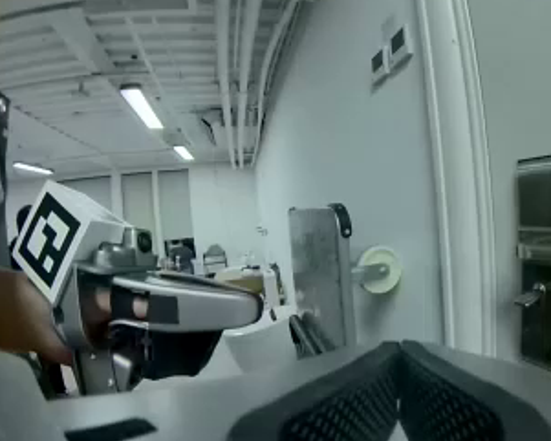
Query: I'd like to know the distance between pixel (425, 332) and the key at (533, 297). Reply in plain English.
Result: It's about 14.1 inches.
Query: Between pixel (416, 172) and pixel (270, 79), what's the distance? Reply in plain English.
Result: roughly 106.2 inches
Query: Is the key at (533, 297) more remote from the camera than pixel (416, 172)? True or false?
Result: false
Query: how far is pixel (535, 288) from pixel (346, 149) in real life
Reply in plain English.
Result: The distance is about 32.1 inches.
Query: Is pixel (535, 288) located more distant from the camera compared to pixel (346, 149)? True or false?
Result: false
